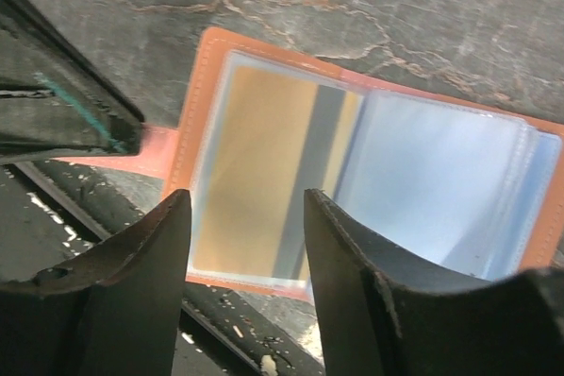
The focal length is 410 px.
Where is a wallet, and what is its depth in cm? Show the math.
Position in the image: (454, 173)
Edges: (145, 138), (553, 251)
Apparent size = √((553 - 145)² + (251 - 138)²) = 423 px
Real size ≈ 16.7 cm
Distance from the camera = focal length × real size / apparent size = 410 × 16.7 / 423 = 16.2 cm
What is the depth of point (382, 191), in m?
0.169
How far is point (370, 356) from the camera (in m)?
0.068
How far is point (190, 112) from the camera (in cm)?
15.7
